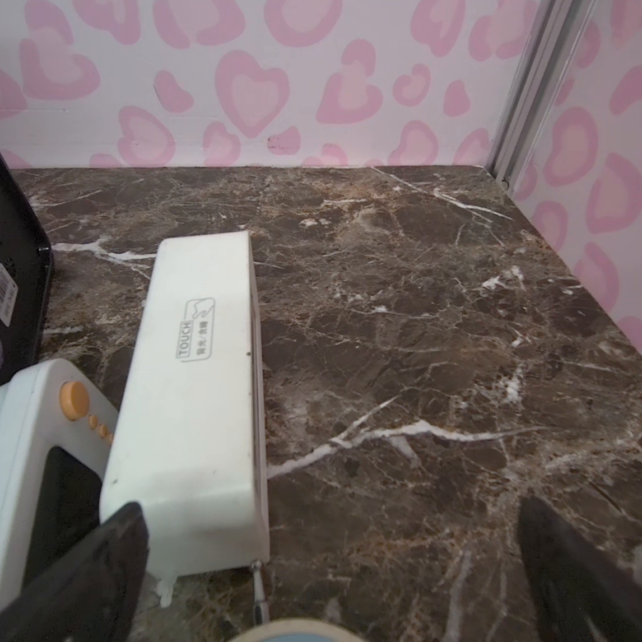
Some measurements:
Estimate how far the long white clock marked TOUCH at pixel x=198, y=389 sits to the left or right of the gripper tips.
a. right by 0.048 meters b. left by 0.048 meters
b
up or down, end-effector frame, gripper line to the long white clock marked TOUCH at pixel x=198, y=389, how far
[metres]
up by 0.003 meters
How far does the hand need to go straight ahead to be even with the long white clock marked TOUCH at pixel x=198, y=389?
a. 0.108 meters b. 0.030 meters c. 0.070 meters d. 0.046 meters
d
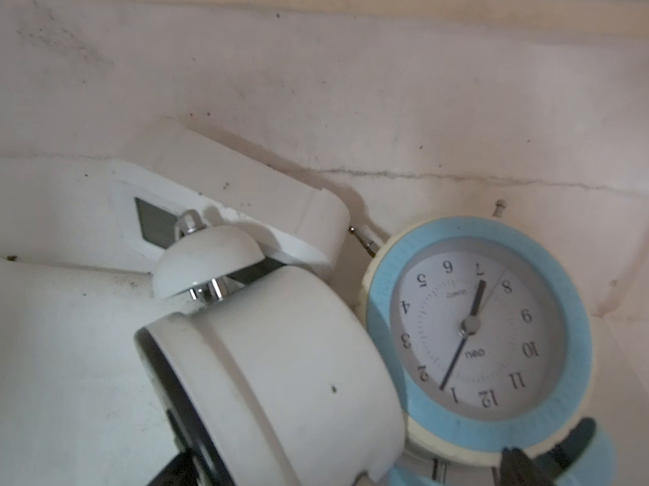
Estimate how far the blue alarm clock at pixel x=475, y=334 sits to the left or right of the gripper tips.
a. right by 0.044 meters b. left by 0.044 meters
a
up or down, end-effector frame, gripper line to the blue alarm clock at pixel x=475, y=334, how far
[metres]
up by 0.002 meters
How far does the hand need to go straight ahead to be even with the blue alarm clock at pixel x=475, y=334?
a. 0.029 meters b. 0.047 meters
b
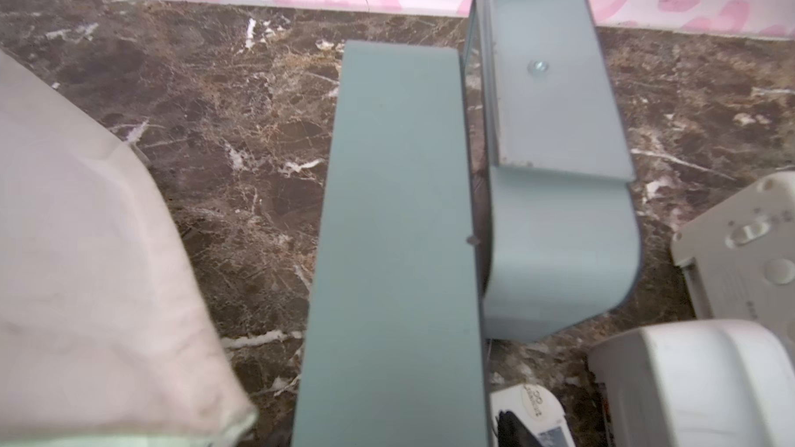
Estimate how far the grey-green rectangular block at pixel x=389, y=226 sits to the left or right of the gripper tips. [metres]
left by 0.003 meters
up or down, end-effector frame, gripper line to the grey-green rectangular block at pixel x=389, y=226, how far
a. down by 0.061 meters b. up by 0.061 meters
b
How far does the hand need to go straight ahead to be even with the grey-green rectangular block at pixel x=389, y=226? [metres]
0.012 meters
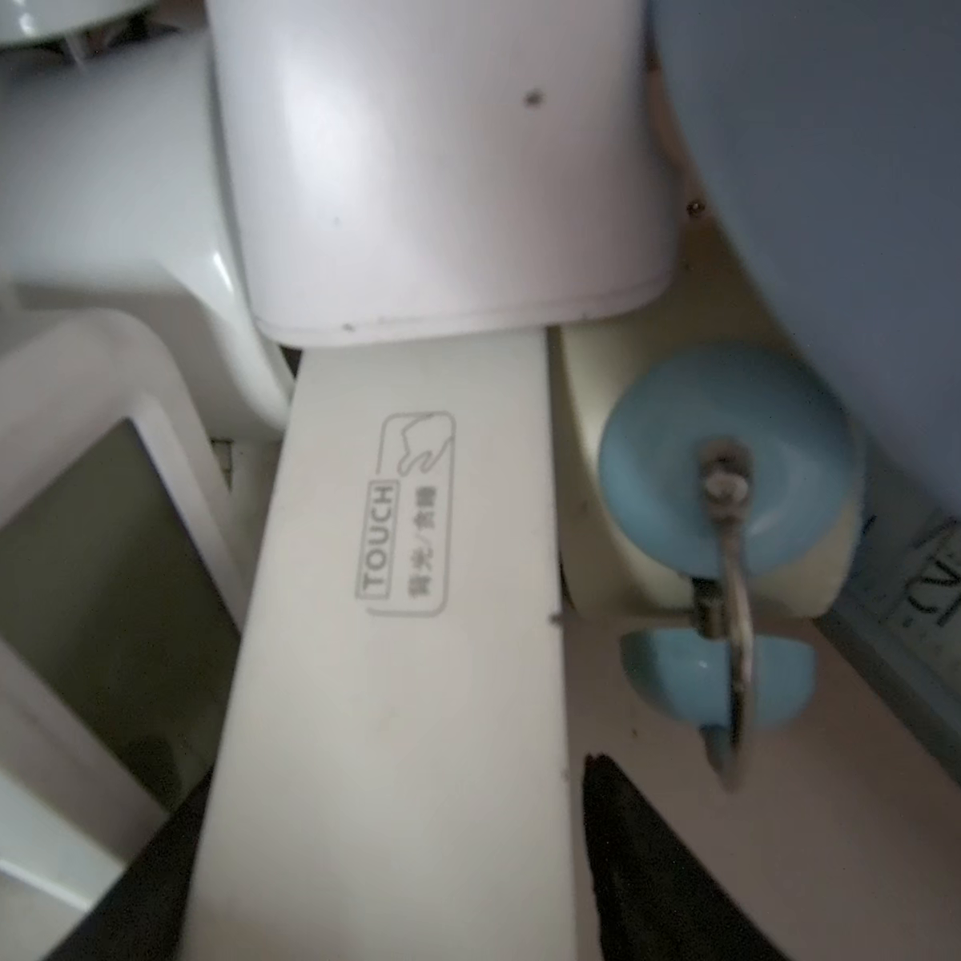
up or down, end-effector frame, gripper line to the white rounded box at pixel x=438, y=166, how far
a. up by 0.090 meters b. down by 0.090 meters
a
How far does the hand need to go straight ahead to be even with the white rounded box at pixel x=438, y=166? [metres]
0.007 meters
